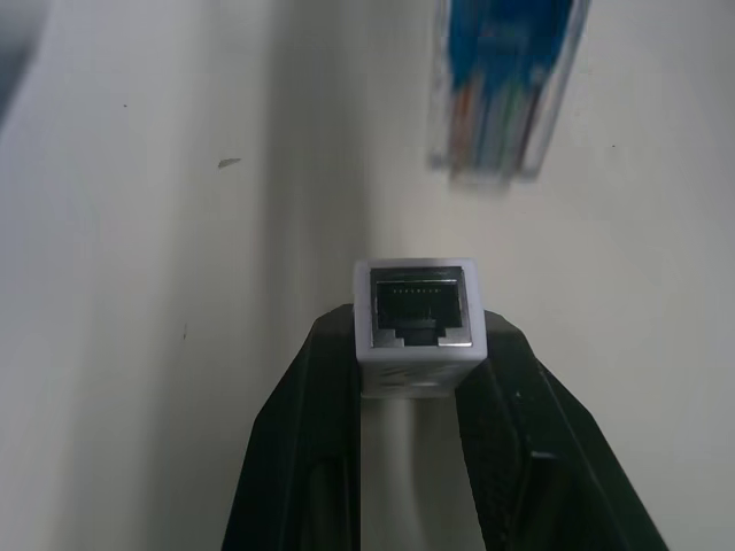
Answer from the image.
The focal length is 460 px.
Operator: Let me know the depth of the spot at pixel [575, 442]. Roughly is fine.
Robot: 6 centimeters.
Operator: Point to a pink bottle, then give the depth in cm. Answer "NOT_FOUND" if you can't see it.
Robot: NOT_FOUND
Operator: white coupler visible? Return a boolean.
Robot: True
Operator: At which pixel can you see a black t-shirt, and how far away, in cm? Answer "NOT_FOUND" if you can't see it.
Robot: NOT_FOUND
